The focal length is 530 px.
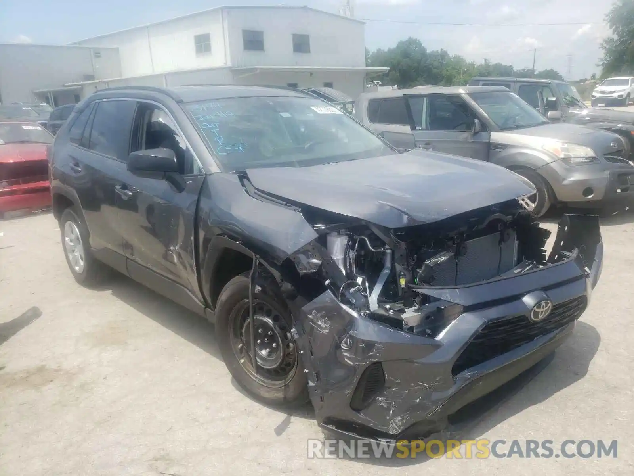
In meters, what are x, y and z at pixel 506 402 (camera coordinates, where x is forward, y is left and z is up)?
(3.14, -1.12, -0.96)

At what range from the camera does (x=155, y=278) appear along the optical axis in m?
4.05

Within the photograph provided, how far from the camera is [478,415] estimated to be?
279cm

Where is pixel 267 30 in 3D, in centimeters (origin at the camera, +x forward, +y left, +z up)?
(3181, 296, 1236)

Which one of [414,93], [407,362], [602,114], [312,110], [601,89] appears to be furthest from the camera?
[601,89]

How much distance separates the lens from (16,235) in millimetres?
7789

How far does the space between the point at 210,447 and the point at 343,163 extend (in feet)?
6.47

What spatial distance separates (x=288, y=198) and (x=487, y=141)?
5.01 m

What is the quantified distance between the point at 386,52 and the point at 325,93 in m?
50.2

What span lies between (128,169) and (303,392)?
6.47 feet

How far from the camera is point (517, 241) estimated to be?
3.46 m

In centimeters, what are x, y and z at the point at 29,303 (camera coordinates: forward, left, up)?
(518, 279, -63)

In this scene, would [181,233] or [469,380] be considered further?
[181,233]

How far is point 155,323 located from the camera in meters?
4.59

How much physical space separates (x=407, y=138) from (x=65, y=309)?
513 cm

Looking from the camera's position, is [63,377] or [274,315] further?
[63,377]

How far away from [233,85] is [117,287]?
8.03ft

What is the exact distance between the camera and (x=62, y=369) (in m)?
3.89

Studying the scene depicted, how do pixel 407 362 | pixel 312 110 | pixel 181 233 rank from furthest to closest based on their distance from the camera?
pixel 312 110, pixel 181 233, pixel 407 362

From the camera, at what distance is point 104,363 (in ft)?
12.9

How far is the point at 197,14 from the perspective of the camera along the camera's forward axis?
31609mm

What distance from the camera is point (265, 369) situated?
3.18 m
